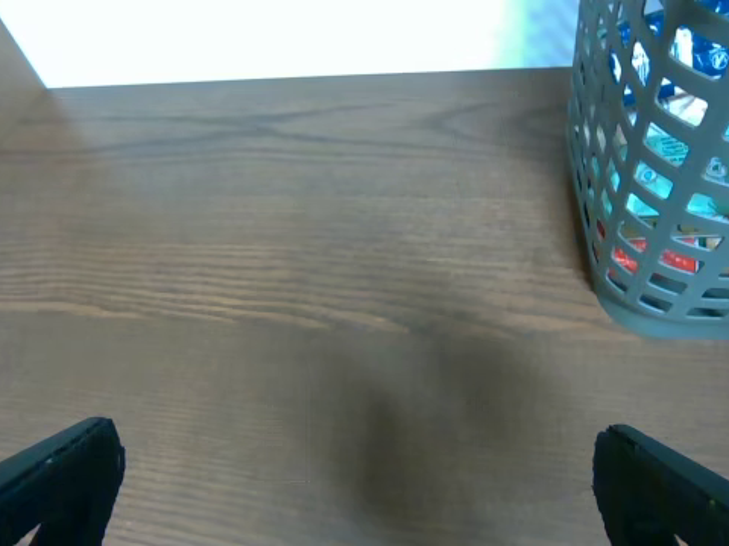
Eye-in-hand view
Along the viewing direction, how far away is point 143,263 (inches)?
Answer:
17.4
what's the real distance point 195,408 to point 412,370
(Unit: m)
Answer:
0.157
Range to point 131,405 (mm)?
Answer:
356
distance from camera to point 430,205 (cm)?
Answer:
44.6
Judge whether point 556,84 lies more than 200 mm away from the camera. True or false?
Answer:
True
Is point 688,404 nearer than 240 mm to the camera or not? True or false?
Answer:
False
